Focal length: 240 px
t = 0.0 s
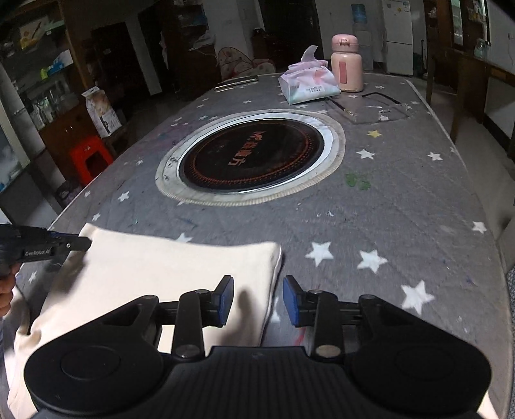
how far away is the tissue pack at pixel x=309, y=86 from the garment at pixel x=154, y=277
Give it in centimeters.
47.3
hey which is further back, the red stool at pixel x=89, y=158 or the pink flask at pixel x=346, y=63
red stool
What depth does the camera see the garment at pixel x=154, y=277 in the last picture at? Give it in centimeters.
21.3
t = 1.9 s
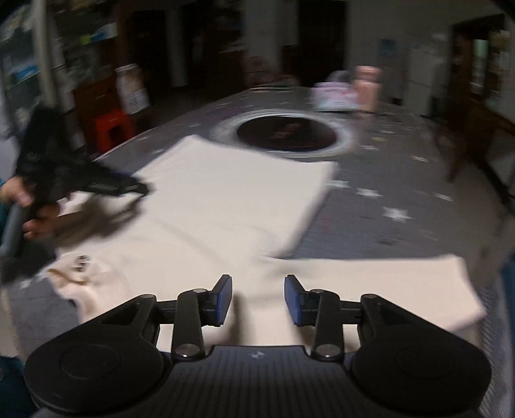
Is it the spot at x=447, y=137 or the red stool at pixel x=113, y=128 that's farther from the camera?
spot at x=447, y=137
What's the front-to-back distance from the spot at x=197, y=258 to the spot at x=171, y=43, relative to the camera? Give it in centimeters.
341.4
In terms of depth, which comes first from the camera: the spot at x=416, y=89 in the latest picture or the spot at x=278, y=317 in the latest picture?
spot at x=278, y=317 in the latest picture
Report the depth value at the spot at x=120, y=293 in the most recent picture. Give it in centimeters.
17.8
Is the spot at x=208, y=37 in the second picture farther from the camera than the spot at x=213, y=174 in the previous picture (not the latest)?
Yes.
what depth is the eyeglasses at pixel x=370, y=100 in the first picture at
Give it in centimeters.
44.2
